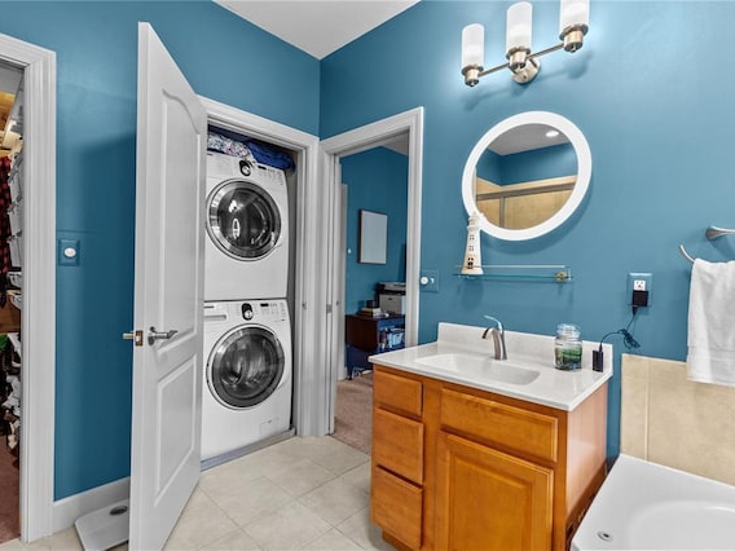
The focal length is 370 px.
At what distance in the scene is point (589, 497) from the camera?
1.29m

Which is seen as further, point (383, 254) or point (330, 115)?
point (383, 254)

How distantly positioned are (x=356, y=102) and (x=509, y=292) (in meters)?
1.56

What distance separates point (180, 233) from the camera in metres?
1.61

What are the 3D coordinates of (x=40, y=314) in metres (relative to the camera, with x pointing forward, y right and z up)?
(1.56, -1.37, -0.17)

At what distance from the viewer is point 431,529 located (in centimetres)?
139

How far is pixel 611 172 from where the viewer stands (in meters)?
1.47

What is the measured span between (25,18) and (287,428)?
255 centimetres

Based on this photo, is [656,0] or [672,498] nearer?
[672,498]

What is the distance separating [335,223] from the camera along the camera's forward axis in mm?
2633

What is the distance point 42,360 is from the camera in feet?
5.13

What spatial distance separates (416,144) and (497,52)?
560 mm

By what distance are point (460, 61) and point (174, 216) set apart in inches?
61.9

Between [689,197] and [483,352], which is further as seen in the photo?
[483,352]

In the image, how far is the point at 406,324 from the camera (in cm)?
211

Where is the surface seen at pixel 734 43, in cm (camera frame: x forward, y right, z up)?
(125, 122, 77)

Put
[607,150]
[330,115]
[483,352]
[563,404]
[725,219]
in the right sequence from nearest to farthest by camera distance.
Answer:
1. [563,404]
2. [725,219]
3. [607,150]
4. [483,352]
5. [330,115]

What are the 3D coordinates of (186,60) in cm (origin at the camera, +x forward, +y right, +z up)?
(203, -98, 117)

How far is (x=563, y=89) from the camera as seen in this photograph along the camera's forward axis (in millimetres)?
1583

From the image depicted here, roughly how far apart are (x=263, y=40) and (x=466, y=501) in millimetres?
2697

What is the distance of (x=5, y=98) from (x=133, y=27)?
192 cm

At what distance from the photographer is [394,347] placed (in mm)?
3979

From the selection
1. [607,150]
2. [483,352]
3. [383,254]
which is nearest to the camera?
[607,150]
